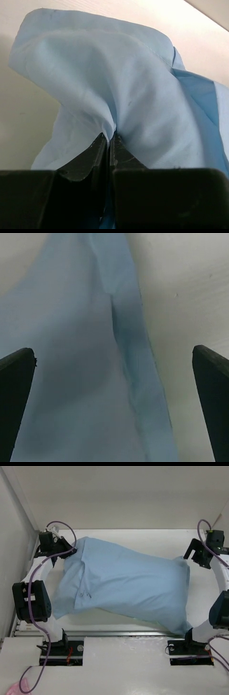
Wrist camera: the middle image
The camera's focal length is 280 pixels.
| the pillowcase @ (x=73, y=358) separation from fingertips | 6 in |
